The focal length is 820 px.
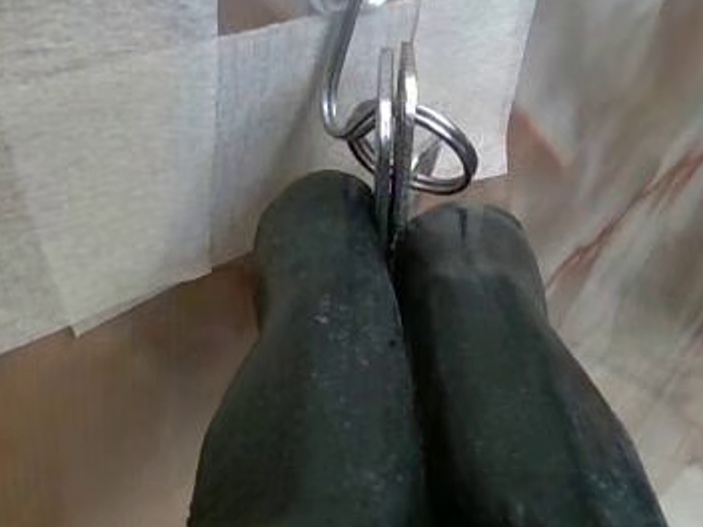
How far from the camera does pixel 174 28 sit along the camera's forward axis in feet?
0.29

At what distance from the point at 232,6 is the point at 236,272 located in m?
0.04

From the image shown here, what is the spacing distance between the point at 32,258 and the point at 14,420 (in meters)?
0.03

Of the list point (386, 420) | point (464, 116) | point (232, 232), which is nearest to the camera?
point (386, 420)

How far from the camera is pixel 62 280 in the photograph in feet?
0.32

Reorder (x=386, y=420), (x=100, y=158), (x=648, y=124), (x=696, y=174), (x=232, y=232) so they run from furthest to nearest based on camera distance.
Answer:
1. (x=696, y=174)
2. (x=648, y=124)
3. (x=232, y=232)
4. (x=100, y=158)
5. (x=386, y=420)

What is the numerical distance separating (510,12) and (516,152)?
0.04m

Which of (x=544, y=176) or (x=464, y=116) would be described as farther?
(x=544, y=176)

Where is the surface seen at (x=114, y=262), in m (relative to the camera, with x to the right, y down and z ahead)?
(-0.030, 0.000, 0.101)

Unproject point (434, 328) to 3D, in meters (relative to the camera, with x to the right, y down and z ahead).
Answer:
(0.008, 0.006, 0.079)

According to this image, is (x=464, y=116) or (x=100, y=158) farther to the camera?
(x=464, y=116)

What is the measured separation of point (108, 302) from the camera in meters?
0.10

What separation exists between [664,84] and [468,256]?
0.457 ft

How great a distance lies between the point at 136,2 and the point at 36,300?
3.8 cm

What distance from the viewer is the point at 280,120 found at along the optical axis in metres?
0.11

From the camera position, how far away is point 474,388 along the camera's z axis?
0.07 metres

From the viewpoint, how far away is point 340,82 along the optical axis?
112 millimetres

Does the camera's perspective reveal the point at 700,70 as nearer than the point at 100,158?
No

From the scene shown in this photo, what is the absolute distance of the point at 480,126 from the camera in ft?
0.48

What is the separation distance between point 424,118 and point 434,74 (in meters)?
0.02

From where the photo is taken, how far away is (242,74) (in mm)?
99

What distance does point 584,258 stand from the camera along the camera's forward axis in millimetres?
237

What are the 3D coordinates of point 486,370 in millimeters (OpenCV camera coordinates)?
(11, 9, 68)
